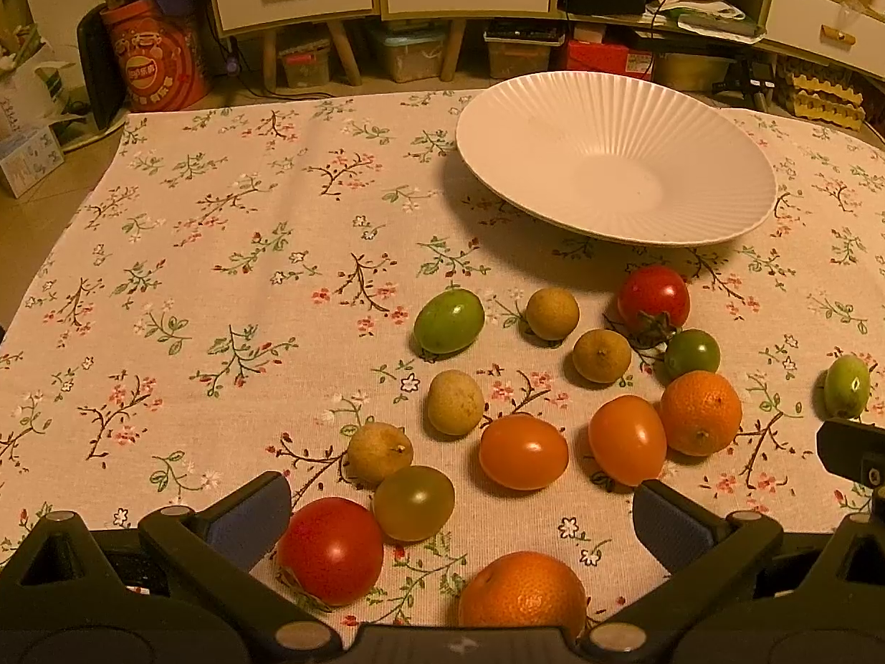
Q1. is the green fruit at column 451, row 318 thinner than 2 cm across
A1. Nope.

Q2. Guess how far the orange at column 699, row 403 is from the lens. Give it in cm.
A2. The orange at column 699, row 403 sits about 20.5 cm away.

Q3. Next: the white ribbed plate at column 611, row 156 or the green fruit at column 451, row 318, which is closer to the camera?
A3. The green fruit sits closer.

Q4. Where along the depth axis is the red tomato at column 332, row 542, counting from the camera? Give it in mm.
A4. About 175 mm.

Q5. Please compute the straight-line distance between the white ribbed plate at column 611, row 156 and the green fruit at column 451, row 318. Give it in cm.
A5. Around 20.5 cm, point to point.

